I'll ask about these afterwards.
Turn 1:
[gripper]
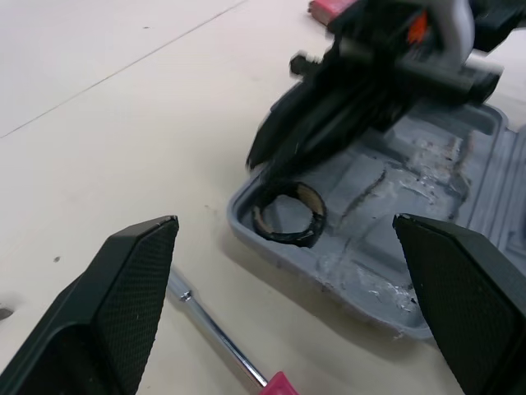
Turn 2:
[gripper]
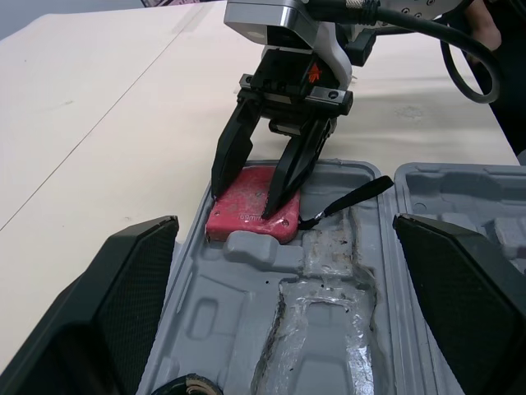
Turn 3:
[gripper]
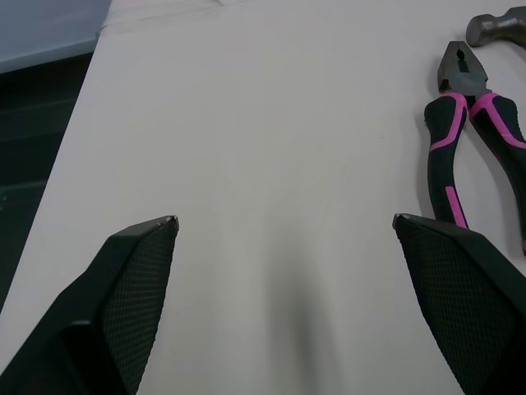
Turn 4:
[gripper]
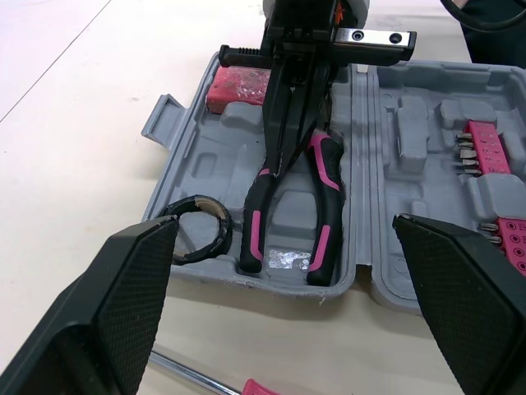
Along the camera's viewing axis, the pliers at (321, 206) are 18.5 centimetres out.
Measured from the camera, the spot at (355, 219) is 17.7 centimetres away.
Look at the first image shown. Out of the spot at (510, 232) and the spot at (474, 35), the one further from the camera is the spot at (510, 232).
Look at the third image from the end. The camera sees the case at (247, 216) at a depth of 20.9 centimetres.
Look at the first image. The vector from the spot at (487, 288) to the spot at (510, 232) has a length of 16.3 centimetres.
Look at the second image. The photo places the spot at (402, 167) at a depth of 21.4 centimetres.
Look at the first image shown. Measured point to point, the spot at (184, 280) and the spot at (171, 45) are 27.0 centimetres apart.
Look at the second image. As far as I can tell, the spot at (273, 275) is 19.3 centimetres from the camera.
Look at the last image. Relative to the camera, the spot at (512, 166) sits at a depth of 19.2 centimetres.
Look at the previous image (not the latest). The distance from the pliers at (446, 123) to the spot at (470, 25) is 10.3 centimetres.
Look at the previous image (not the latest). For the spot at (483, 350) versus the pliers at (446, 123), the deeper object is the pliers at (446, 123).
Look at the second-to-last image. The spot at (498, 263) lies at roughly 6.4 centimetres from the camera.
